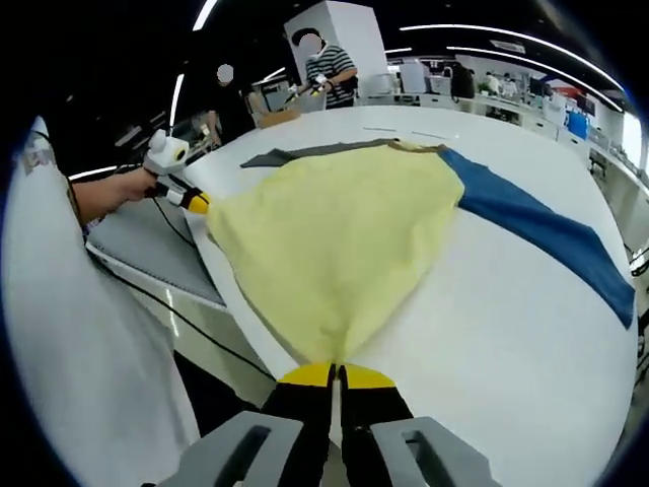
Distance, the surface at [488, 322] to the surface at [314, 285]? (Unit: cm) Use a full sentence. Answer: A string stretched from the surface at [488, 322] to the surface at [314, 285] would measure 14.0 cm.
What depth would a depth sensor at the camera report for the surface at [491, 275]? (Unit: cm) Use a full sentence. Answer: From the lens, the surface at [491, 275] is about 14.3 cm away.
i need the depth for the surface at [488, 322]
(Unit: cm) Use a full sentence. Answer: The scene depth at the surface at [488, 322] is 12.2 cm.
